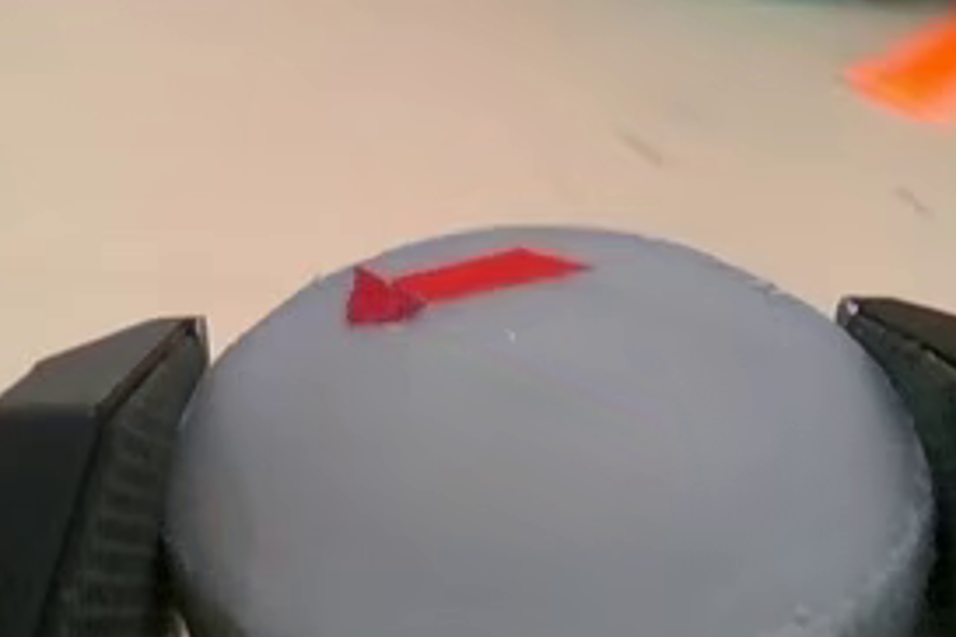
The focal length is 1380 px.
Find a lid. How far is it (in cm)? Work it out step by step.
Position in the image: (551, 519)
Endpoints: (166, 533), (929, 533)
Size in the image = 929 - 166 = 763 px
Actual size ≈ 4.6 cm
Distance from the camera = focal length × actual size / size in the image = 1380 × 4.6 / 763 = 8.3 cm
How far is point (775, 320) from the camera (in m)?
0.10
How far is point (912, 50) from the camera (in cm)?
45.8
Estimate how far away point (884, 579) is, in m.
0.08
